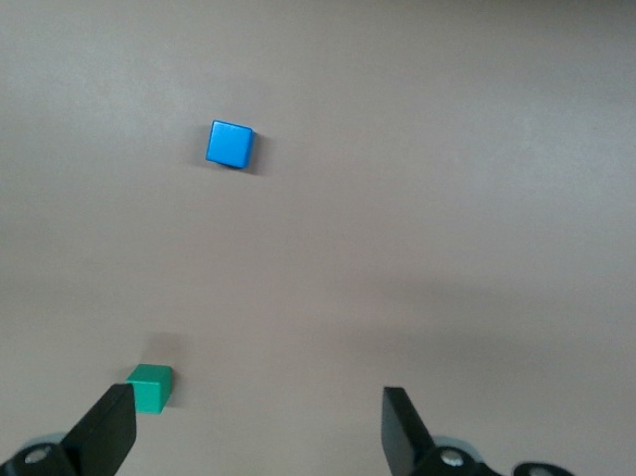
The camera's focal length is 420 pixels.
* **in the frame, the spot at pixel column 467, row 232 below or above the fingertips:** above
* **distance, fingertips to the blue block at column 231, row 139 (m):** 0.41
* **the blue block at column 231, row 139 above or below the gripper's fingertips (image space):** above
